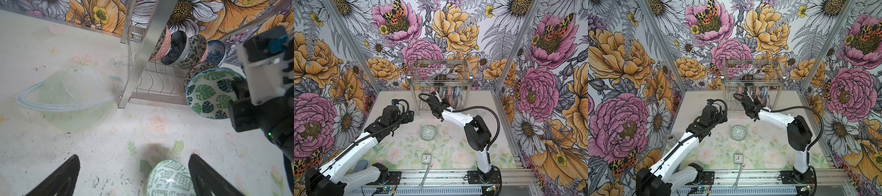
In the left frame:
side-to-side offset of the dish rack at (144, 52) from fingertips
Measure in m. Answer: 0.015 metres to the right
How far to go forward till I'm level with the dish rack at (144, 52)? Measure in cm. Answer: ~11.9 centimetres
